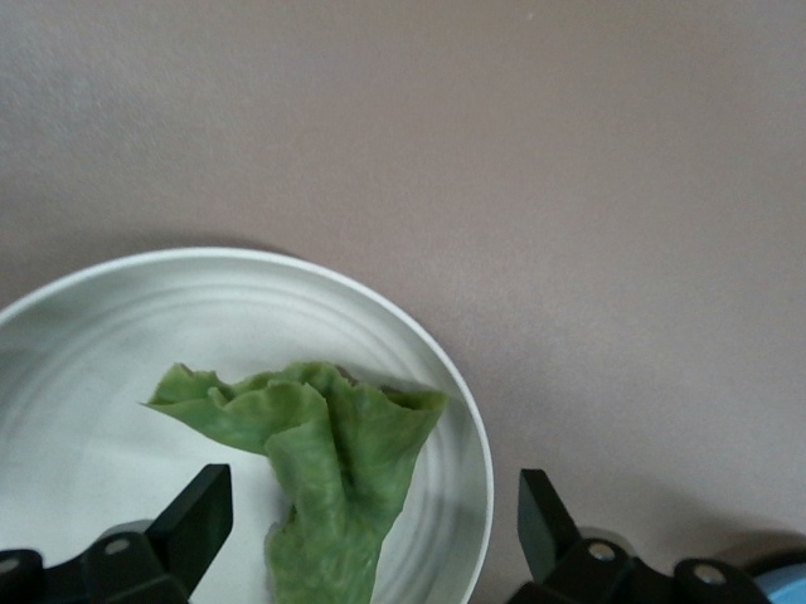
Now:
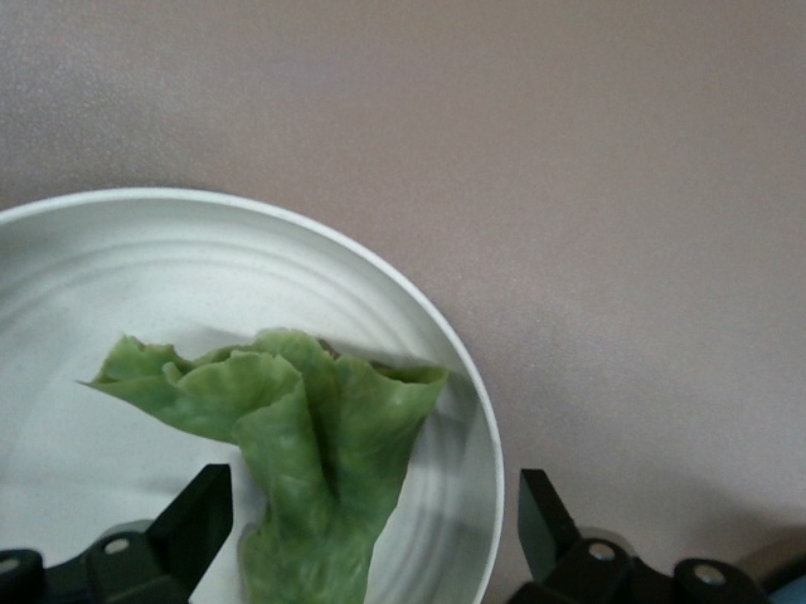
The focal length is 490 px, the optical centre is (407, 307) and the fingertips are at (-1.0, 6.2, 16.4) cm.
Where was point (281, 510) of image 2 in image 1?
[306, 512]
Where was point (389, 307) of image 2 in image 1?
[398, 341]
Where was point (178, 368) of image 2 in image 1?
[221, 392]
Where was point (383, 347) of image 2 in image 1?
[392, 374]
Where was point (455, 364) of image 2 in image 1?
[453, 390]
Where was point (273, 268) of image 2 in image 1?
[301, 307]
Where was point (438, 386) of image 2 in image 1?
[440, 411]
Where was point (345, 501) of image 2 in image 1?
[359, 505]
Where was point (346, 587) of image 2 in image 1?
[359, 578]
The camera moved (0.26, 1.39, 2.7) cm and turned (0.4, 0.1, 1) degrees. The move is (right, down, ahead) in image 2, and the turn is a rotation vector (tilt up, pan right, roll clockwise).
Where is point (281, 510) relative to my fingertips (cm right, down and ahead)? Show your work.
Same point in image 1: (306, 512)
Lens distortion: small
With the camera's turn undone = (306, 512) rotated by (-0.4, -0.1, -1) degrees = (308, 518)
Disparity in x = 308 − 281 = 27 px
Pixels from centre = 308 − 407 = -99 px
Depth = (focal length × move right − pixels from centre × move ahead) ÷ disparity = (490 × 0.26 − (-99) × 2.7) ÷ 27 = (127.4 − (-267.3)) ÷ 27 = 394.7 ÷ 27 = 14.6 cm
Right of the camera = (x − centre x) × depth ÷ focal length = (281 − 407) × 14.6 ÷ 490 = -3.8 cm
Down from the camera = (y − centre y) × depth ÷ focal length = (510 − 307) × 14.6 ÷ 490 = 6.0 cm
From the fingertips = (right, down, depth) − fingertips = (-3.8, 6.0, 14.6) − (-1.0, 6.2, 16.4) = (-2.8, -0.2, -1.8) cm
Between the fingers? maybe
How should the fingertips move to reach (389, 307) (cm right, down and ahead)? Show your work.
Same point in image 1: (398, 341)
Lens distortion: small
With the camera's turn undone = (398, 341) rotated by (-0.4, -0.1, -1) degrees = (398, 345)
Disparity in y = 345 − 307 = 38 px
Pixels from centre = 345 − 307 = 38 px
Depth = (focal length × move down − pixels from centre × move ahead) ÷ disparity = (490 × 1.39 − 38 × 2.7) ÷ 38 = (681.1 − 102.6) ÷ 38 = 578.5 ÷ 38 = 15.2 cm
Right of the camera = (x − centre x) × depth ÷ focal length = (389 − 407) × 15.2 ÷ 490 = -0.6 cm
Down from the camera = (y − centre y) × depth ÷ focal length = (307 − 307) × 15.2 ÷ 490 = 0.0 cm
From the fingertips = (right, down, depth) − fingertips = (-0.6, 0.0, 15.2) − (-1.0, 6.2, 16.4) = (0.4, -6.2, -1.2) cm
Between the fingers? no
